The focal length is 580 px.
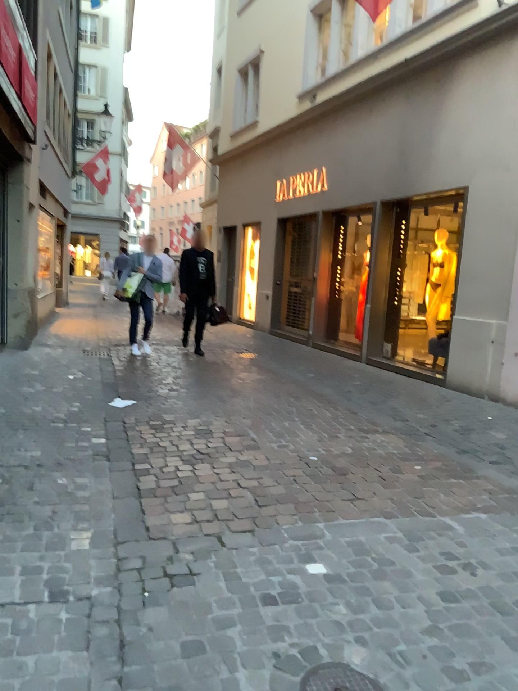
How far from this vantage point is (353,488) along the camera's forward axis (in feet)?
11.2

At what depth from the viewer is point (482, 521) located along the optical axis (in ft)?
10.1

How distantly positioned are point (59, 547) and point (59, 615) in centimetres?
50

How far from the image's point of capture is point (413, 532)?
2883mm

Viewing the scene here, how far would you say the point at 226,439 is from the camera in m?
4.28

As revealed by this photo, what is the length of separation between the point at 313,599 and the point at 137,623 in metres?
0.67

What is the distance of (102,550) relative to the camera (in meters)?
2.52

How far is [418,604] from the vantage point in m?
2.22

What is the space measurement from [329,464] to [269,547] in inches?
50.5

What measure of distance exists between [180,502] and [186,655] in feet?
4.09

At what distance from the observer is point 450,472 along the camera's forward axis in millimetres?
3828

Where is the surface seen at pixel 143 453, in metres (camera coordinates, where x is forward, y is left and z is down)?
(3.91, 0.78, 0.78)

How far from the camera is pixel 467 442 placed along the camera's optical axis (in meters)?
4.56

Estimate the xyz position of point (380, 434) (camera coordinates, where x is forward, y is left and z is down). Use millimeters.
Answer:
(4641, -988, 779)

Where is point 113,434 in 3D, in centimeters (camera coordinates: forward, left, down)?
(432, 108, 72)

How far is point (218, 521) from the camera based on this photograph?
2.88 meters

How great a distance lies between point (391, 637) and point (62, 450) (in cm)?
258
